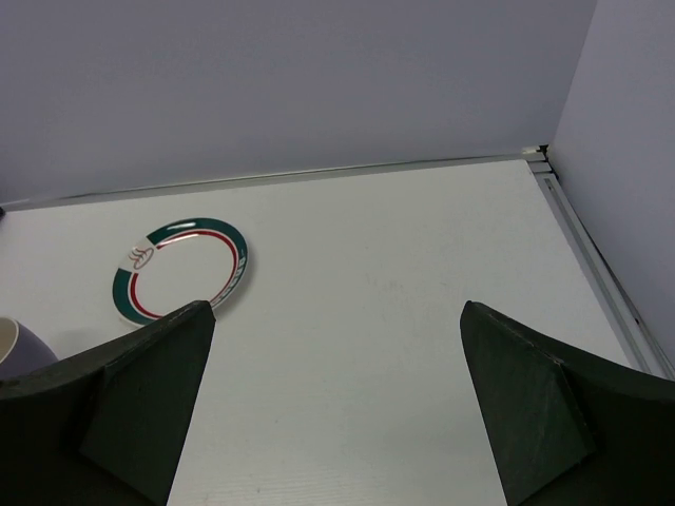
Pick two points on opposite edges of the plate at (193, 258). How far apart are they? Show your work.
Physical size ≈ 19.7 cm
Edges: (113, 284), (247, 252)
Size in the image = √((247 - 113)² + (284 - 252)²) = 138 px
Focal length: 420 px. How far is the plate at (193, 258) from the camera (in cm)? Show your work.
Depth = focal length × physical size / size in the image = 420 × 19.7 / 138 = 60.0 cm
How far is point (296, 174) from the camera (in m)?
0.74
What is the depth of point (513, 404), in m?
0.10
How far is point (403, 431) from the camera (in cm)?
42.0
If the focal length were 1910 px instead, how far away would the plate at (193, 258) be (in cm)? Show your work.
Depth = focal length × physical size / size in the image = 1910 × 19.7 / 138 = 272.7 cm
